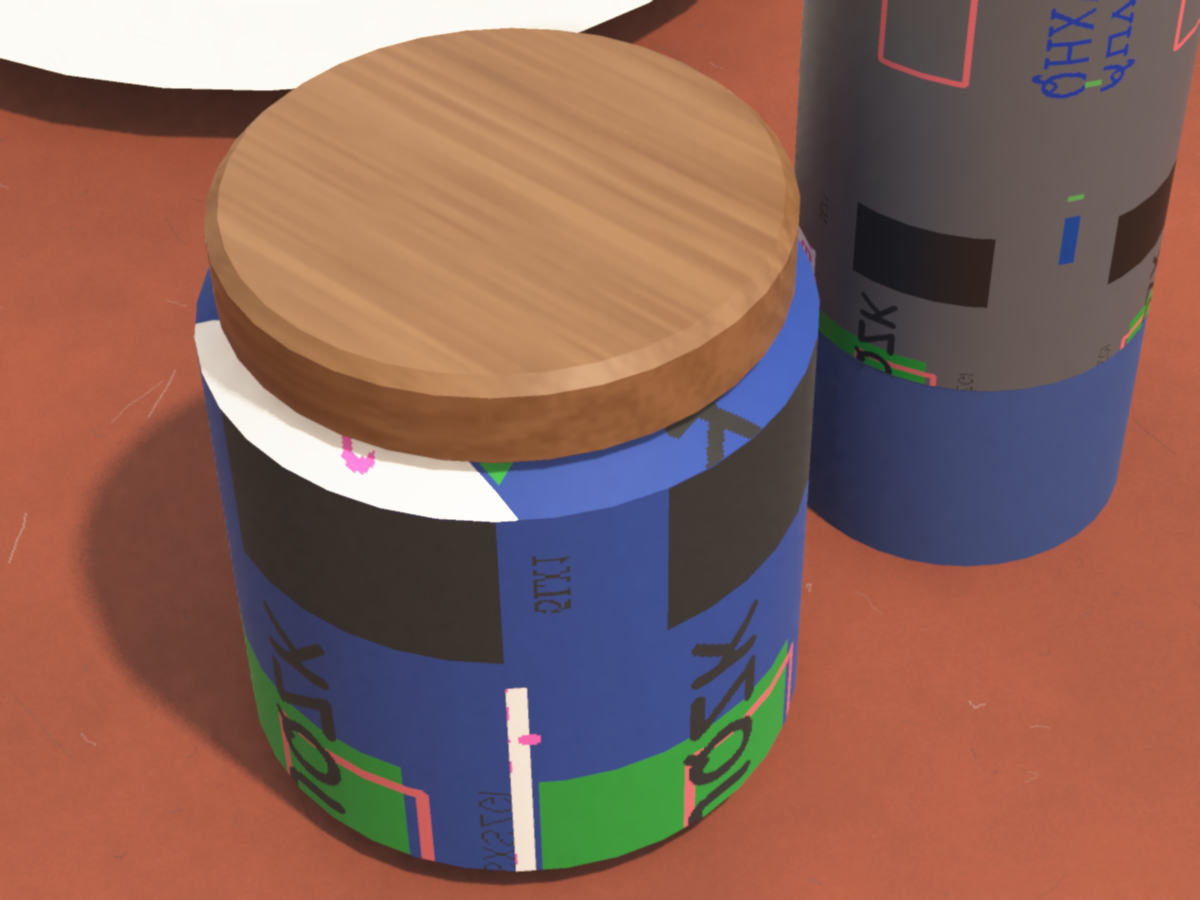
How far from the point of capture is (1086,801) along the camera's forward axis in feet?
1.238

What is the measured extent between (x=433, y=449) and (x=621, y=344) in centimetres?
2.7

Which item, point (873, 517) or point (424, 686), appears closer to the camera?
point (424, 686)

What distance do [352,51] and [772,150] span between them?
18.9 centimetres

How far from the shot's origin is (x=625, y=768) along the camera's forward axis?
350 mm

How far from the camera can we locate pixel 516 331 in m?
0.308

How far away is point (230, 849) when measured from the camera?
0.373m

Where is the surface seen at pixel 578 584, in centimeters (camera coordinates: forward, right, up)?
(32.1, -0.3, -1.8)

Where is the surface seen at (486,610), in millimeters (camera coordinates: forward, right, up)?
(323, -15, -21)

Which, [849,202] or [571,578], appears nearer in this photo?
[571,578]

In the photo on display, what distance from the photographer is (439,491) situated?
0.312 meters

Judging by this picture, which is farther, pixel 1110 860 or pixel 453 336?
pixel 1110 860

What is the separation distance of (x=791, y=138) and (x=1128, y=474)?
11.4cm

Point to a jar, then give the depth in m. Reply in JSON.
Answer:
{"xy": [513, 440], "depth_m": 0.307}

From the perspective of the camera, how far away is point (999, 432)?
393mm

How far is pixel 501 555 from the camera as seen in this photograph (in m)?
0.316

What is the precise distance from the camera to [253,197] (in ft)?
1.077

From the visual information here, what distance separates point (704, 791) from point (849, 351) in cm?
7.7
